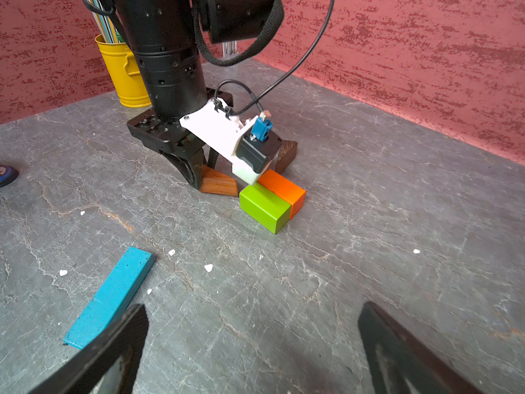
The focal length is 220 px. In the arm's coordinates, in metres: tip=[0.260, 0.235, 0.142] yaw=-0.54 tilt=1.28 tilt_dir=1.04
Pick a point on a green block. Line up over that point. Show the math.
Green block: pixel (263, 208)
Spot straight below the gripper: (254, 378)
Offset right in the picture ≈ 0.012 m
Offset up in the picture ≈ 0.146 m
Picture right, in the arm's axes = (cos(yaw), sin(yaw)) = (cos(-0.54), sin(-0.54)) = (0.858, -0.514)
Picture up, in the arm's axes = (-sin(yaw), cos(yaw)) = (0.514, 0.858)
Move = offset right × picture right + offset up × picture up = 0.012 × (0.858, -0.514) + 0.146 × (0.514, 0.858) = (0.085, 0.119) m
Target = tip + move = (0.260, 0.235) + (0.085, 0.119) = (0.345, 0.354) m
Length of the move = √(0.085² + 0.119²) = 0.146 m
Lined up before the move (within 0.02 m)? 0.146 ≥ 0.02, so no
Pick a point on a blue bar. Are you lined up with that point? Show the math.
Blue bar: pixel (110, 296)
Spot straight below the gripper: (254, 378)
Offset right in the picture ≈ -0.137 m
Offset up in the picture ≈ 0.053 m
Picture right, in the arm's axes = (cos(yaw), sin(yaw)) = (cos(-0.54), sin(-0.54)) = (0.858, -0.514)
Picture up, in the arm's axes = (-sin(yaw), cos(yaw)) = (0.514, 0.858)
Move = offset right × picture right + offset up × picture up = -0.137 × (0.858, -0.514) + 0.053 × (0.514, 0.858) = (-0.090, 0.116) m
Target = tip + move = (0.260, 0.235) + (-0.090, 0.116) = (0.170, 0.351) m
Length of the move = √((-0.090)² + 0.116²) = 0.147 m
Lined up (within 0.02 m)? 0.147 ≥ 0.02, so no
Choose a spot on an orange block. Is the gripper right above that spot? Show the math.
Orange block: pixel (283, 192)
Spot straight below the gripper: (254, 378)
Offset right in the picture ≈ 0.036 m
Offset up in the picture ≈ 0.169 m
Picture right, in the arm's axes = (cos(yaw), sin(yaw)) = (cos(-0.54), sin(-0.54)) = (0.858, -0.514)
Picture up, in the arm's axes = (-sin(yaw), cos(yaw)) = (0.514, 0.858)
Move = offset right × picture right + offset up × picture up = 0.036 × (0.858, -0.514) + 0.169 × (0.514, 0.858) = (0.118, 0.126) m
Target = tip + move = (0.260, 0.235) + (0.118, 0.126) = (0.378, 0.361) m
Length of the move = √(0.118² + 0.126²) = 0.173 m
Lined up (within 0.02 m)? 0.173 ≥ 0.02, so no
